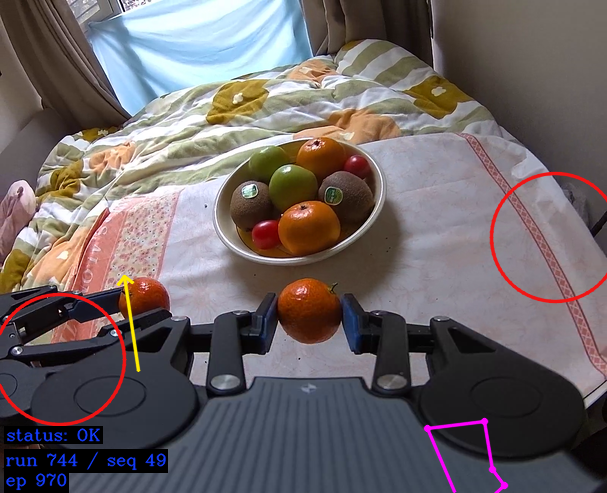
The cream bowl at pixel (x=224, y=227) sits 31.0 cm from the camera.
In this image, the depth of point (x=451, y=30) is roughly 89.6 cm.
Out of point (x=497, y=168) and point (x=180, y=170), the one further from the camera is point (x=180, y=170).
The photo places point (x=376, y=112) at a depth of 74.3 cm.
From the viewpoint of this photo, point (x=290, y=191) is 29.9 cm away.
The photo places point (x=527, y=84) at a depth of 61.3 cm.
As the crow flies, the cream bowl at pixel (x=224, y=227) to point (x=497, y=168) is 36.8 cm.
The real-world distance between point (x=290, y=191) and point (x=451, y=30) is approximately 124.0 cm.
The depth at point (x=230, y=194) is 35.0 cm.
